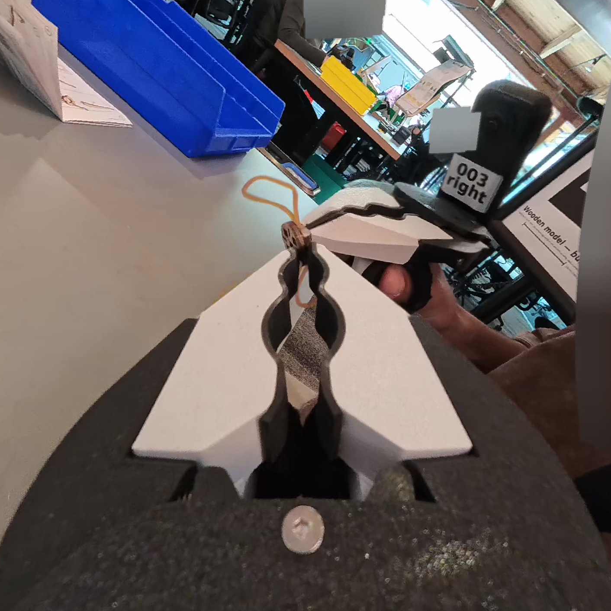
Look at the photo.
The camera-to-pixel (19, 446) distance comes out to 0.16 meters.
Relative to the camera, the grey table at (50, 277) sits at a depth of 0.23 meters.
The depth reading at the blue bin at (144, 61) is 0.40 meters.
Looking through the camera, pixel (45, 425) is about 0.18 meters away.
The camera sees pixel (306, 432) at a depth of 0.25 meters.
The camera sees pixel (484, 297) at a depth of 3.43 meters.
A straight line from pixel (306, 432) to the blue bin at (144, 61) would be 0.45 meters long.
